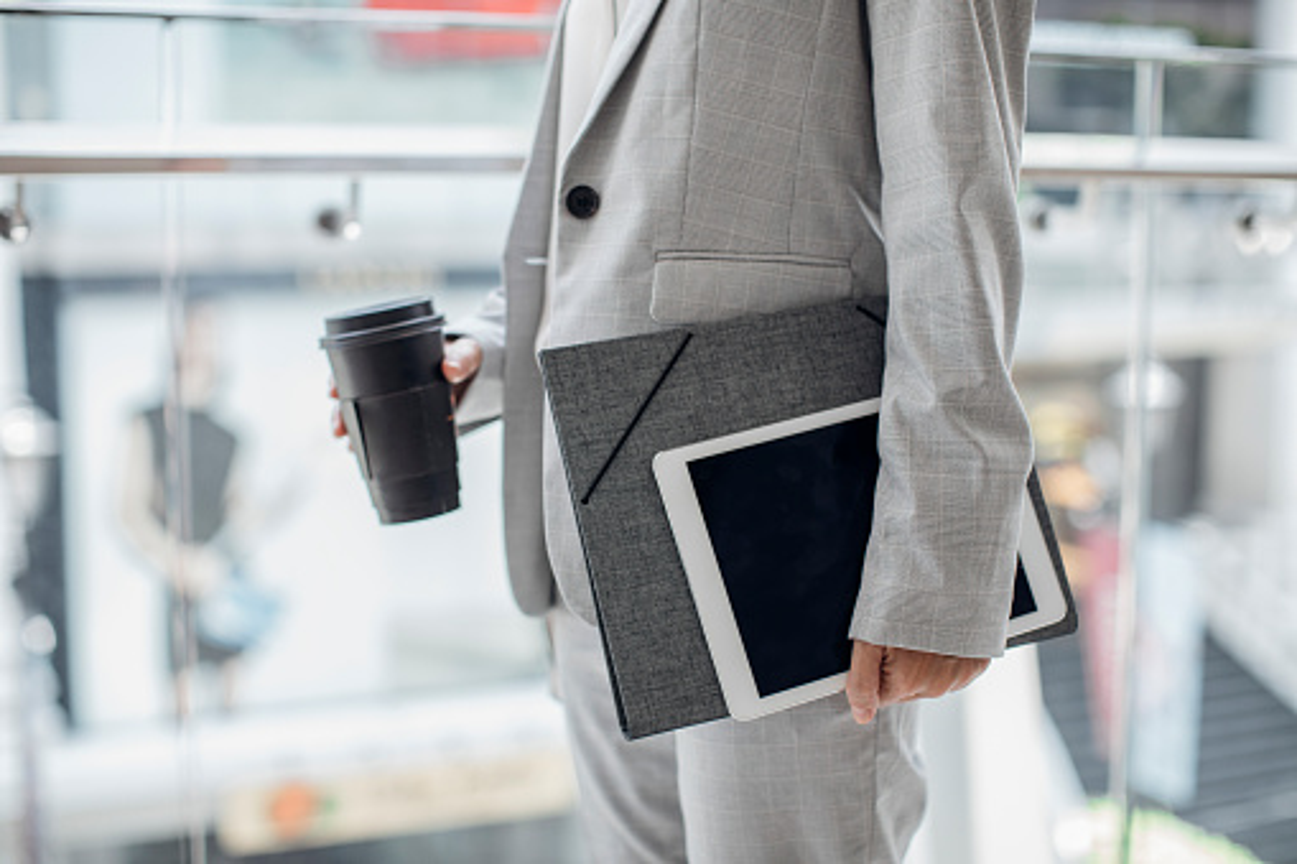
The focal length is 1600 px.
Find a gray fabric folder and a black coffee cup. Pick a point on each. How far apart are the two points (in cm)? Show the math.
Gray fabric folder: pixel (673, 416), depth ≈ 92.6 cm
Black coffee cup: pixel (396, 406), depth ≈ 103.6 cm
Difference across the image ≈ 17.8 cm
Depth difference = 103.6 - 92.6 = 11.0 cm
Straight-line distance = √(difference across the image² + depth difference²) = √(17.8² + 11.0²) = 20.9 cm
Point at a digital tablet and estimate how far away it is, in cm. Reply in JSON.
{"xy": [796, 554], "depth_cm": 92.4}
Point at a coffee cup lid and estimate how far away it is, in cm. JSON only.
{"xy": [380, 319], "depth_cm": 102.6}
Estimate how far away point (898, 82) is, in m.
0.917
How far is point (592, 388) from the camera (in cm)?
92.0
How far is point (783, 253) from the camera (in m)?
0.963
